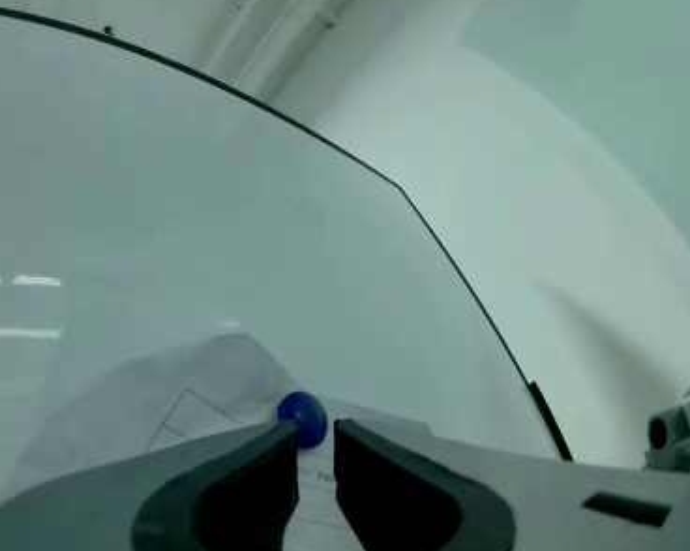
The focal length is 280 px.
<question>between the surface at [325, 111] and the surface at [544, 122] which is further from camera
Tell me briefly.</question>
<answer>Probably the surface at [325, 111].</answer>
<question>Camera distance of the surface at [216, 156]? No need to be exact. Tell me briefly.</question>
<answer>Looks like 9 inches.</answer>
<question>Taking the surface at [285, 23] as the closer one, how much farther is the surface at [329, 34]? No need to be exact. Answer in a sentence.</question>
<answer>The gap is 11 inches.</answer>
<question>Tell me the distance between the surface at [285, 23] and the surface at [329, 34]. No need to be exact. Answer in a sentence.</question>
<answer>I get 16 inches.</answer>
